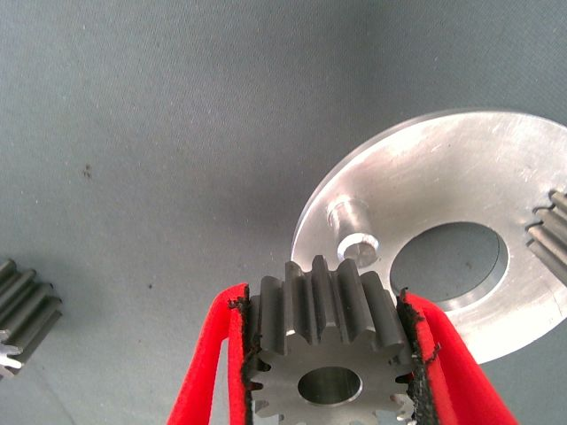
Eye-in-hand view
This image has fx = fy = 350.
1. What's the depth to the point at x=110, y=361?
191 millimeters
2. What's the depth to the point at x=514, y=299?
159 millimeters
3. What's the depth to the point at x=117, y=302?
169 millimeters
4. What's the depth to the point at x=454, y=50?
114 millimeters
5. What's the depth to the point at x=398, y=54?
115 millimeters
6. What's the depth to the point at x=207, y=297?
167 millimeters
